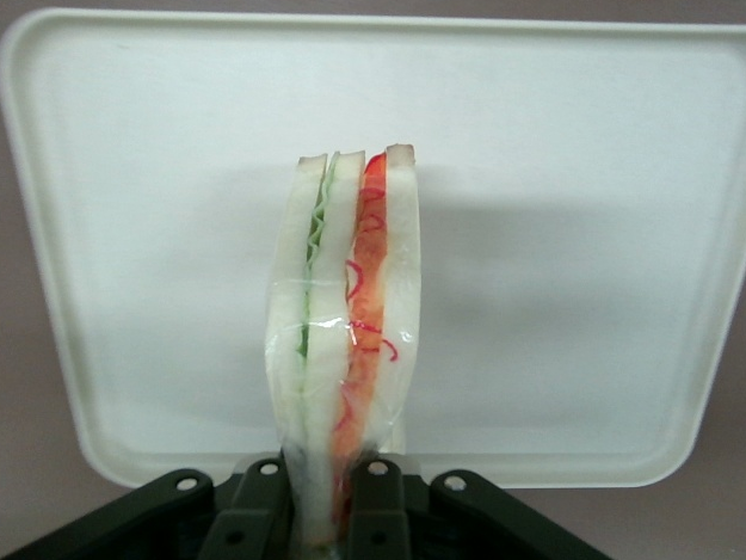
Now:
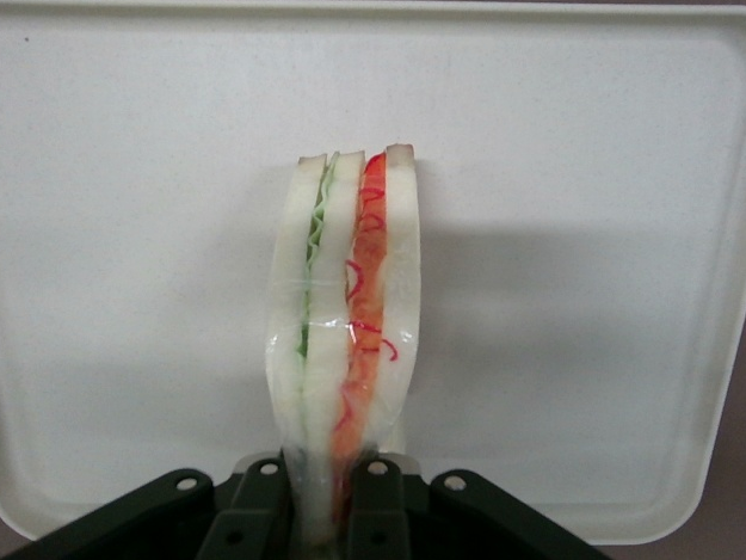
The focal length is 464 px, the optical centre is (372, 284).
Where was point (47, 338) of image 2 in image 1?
[131, 309]
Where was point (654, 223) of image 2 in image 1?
[664, 212]
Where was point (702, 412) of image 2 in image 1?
[697, 375]
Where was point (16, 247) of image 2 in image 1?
[106, 229]
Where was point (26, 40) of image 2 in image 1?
[124, 48]
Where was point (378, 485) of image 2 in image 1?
on the gripper
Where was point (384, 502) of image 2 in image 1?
on the gripper
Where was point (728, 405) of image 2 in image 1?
[719, 369]
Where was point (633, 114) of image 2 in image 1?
[650, 116]
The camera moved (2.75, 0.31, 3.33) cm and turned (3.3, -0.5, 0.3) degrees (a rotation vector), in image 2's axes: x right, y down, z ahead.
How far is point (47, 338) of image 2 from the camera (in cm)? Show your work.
Match in image 1: (131, 309)
Lens distortion: small
Without the rotation = (131, 309) rotated by (-3.3, 0.5, -0.3) degrees = (135, 337)
Disparity in x = 135 - 47 = 88 px
Pixels from centre = 135 - 372 = -237 px
Depth = (focal length * move right - pixels from centre * move ahead) / disparity = (464 * 2.75 - (-237) * 3.33) / 88 = (1276 - (-789.21)) / 88 = 2065.21 / 88 = 23.5 cm
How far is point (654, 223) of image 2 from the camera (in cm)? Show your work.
Match in image 1: (664, 212)
Lens distortion: small
Without the rotation = (664, 212) rotated by (-3.3, 0.5, -0.3) degrees = (667, 237)
Disparity in y = 237 - 223 = 14 px
Pixels from centre = 237 - 284 = -47 px
Depth = (focal length * move down - pixels from centre * move ahead) / disparity = (464 * 0.31 - (-47) * 3.33) / 14 = (143.84 - (-156.51)) / 14 = 300.35 / 14 = 21.5 cm
